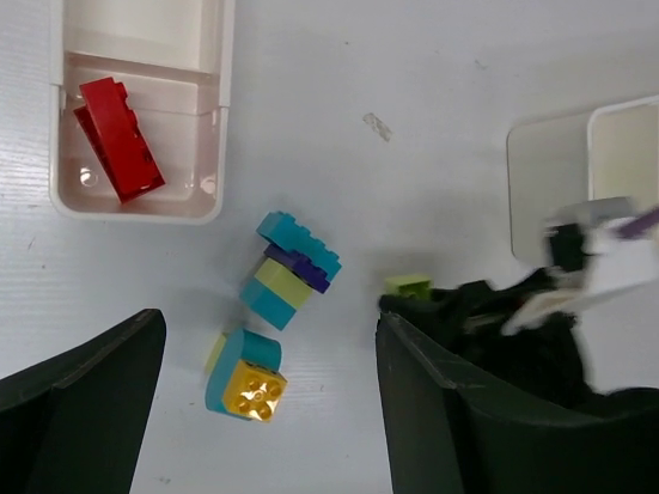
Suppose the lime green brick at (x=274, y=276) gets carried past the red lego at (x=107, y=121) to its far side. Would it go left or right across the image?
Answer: left
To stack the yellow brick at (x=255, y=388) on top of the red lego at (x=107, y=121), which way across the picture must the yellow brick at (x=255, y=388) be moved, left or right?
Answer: left
